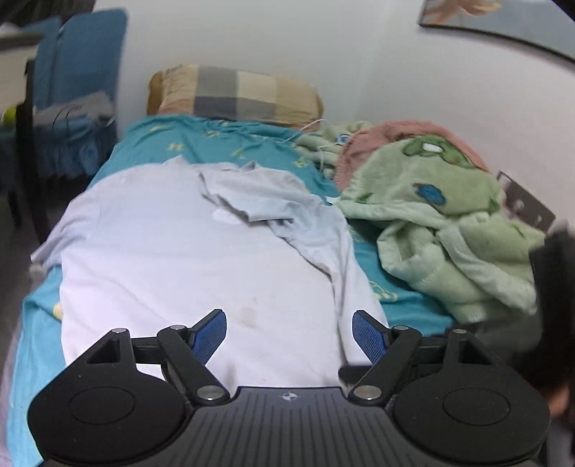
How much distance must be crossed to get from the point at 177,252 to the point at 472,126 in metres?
1.031

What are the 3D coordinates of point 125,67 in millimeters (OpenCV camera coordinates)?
(-804, -872, 884)

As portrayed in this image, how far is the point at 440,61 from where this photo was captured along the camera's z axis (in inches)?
32.20

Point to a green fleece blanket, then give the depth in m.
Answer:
[442,222], 0.445 m

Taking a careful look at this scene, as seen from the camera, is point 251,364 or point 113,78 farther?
point 113,78

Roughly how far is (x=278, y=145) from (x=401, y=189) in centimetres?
49.2

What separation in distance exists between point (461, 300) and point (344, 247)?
21.8 centimetres

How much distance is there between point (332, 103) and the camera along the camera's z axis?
1.324m

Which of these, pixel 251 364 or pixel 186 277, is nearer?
pixel 251 364

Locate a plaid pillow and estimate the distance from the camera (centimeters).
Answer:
[237,95], 93.7 centimeters

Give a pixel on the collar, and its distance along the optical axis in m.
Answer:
[206, 183], 0.482 m

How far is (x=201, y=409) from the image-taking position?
5.1 cm

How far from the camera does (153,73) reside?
95.4 cm

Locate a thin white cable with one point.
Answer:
(299, 132)

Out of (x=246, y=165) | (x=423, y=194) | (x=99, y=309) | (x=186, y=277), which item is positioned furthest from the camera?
(x=246, y=165)

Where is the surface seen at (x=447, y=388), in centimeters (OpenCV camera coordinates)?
(4.1, 3.7, 5.4)

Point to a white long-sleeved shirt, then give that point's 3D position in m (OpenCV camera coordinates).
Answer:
(173,244), at (-0.163, -0.004, 0.344)

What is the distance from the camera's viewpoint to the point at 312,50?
1106mm

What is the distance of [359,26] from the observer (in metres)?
1.048

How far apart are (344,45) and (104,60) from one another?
1.237m

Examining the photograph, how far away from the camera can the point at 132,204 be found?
0.388 m

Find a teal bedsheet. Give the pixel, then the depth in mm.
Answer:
(201, 140), 721 mm

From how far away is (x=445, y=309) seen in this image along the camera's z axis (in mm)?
411
